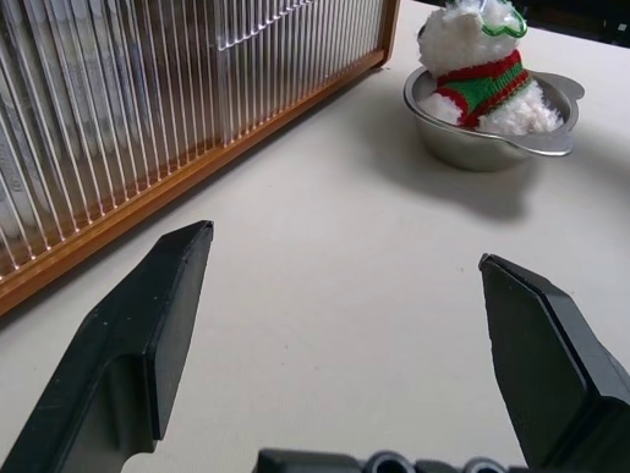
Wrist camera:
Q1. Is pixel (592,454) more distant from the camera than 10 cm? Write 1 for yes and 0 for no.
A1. 0

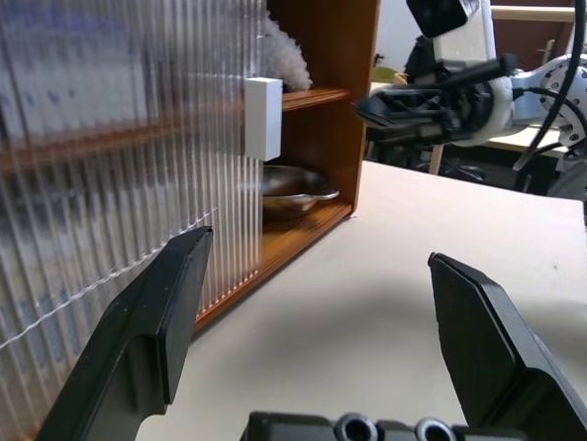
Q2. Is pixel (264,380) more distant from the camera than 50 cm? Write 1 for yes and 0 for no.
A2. 0

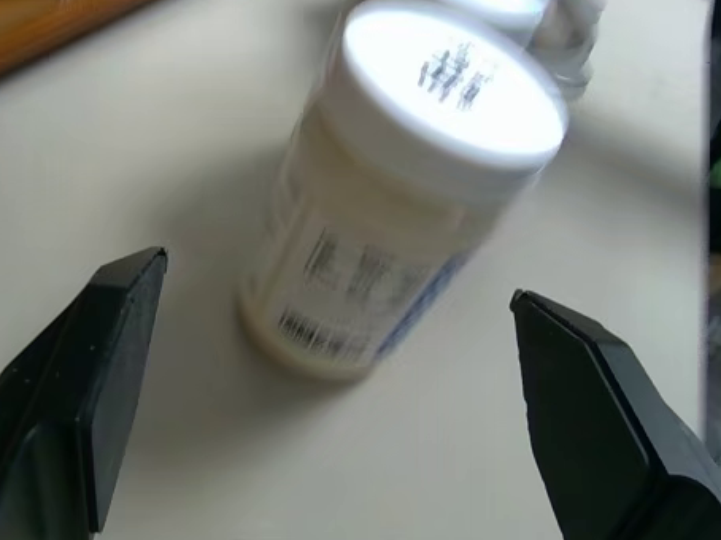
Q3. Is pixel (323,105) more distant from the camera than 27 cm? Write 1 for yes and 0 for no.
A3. 0

